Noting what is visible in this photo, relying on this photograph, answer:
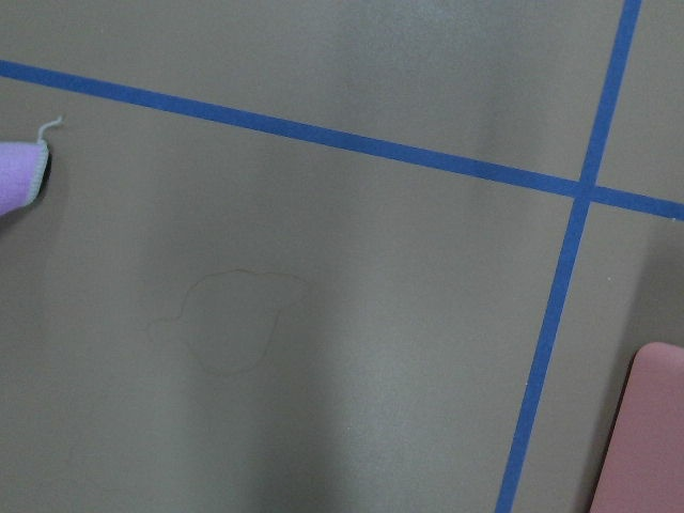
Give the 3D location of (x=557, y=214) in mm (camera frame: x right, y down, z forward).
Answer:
(130, -25, 300)

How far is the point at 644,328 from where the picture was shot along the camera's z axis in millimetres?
302

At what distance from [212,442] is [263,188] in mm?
168

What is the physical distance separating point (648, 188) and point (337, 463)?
256 mm

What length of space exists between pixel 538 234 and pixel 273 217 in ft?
0.535

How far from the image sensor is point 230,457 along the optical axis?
0.321 metres

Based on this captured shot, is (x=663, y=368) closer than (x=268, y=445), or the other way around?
(x=663, y=368)

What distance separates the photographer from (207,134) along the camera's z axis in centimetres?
30.7

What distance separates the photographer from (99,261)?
31.6cm

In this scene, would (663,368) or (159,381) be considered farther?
(159,381)

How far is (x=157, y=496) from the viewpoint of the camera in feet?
1.068

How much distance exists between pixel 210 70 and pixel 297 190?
91 mm

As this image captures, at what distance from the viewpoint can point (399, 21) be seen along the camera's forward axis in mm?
296

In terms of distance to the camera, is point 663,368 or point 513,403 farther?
point 513,403

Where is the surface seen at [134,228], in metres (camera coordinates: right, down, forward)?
(-0.133, -0.017, 0.313)

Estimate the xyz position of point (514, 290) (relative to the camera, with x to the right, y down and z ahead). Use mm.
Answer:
(105, 22, 304)

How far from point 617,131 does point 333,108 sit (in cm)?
17.0

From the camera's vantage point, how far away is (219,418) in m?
0.320

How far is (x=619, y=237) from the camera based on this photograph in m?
0.299

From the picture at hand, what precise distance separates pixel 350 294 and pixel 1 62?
0.866 feet

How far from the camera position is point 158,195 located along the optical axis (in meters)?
0.311
